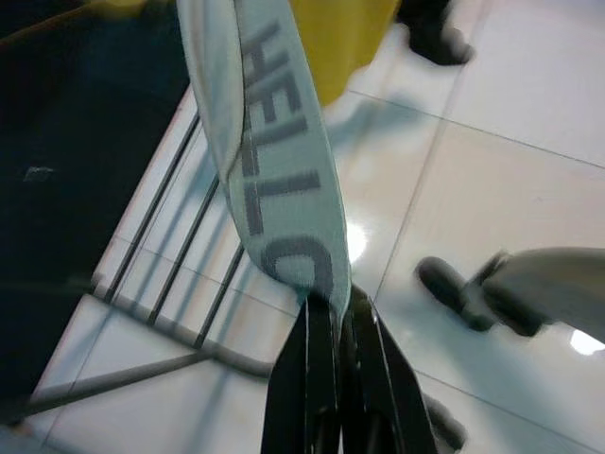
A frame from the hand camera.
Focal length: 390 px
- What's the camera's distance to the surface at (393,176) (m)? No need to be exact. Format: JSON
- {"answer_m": 0.89}
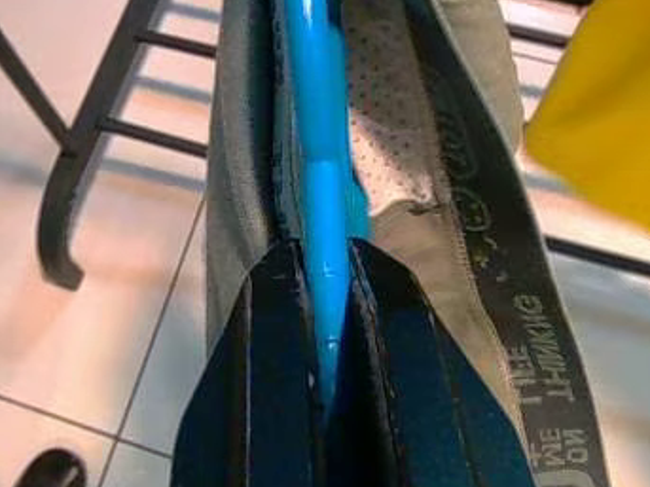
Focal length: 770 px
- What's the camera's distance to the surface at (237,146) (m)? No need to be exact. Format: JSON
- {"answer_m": 0.12}
